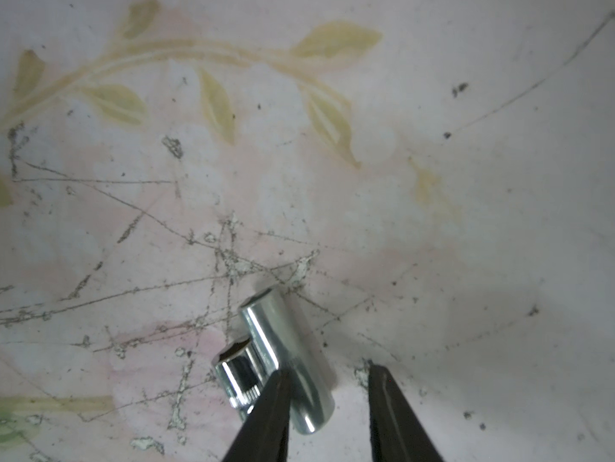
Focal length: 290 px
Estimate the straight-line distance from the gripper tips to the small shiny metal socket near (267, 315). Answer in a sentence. The Euclidean distance from the gripper fingertips to the small shiny metal socket near (267, 315) is 29 mm.
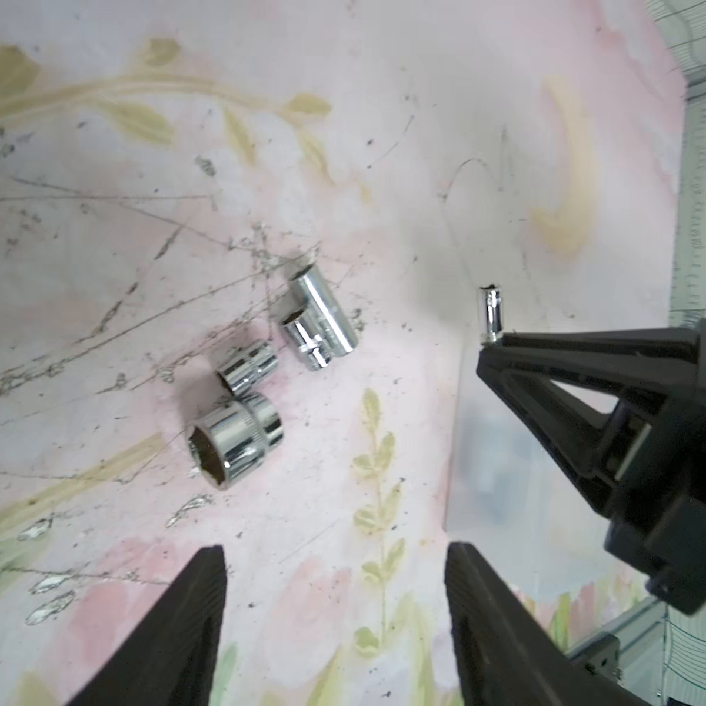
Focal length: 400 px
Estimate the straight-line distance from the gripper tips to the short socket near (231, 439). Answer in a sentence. The Euclidean distance from the gripper fingertips to the short socket near (231, 439) is 79 mm.
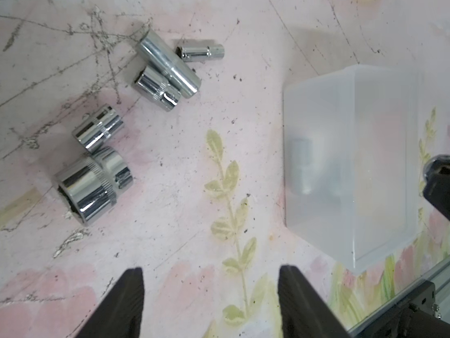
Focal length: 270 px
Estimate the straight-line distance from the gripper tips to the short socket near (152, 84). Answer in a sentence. The Euclidean distance from the gripper fingertips to the short socket near (152, 84) is 114 mm.
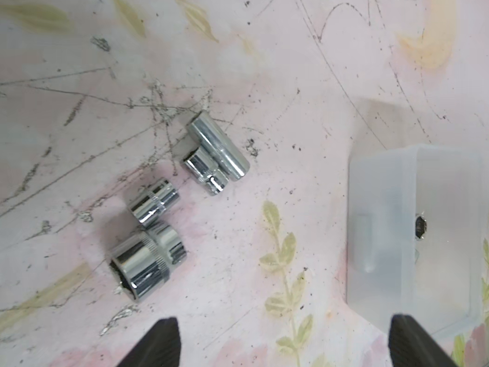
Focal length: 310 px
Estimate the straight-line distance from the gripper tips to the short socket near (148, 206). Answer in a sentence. The Euclidean distance from the gripper fingertips to the short socket near (148, 206) is 115 mm.
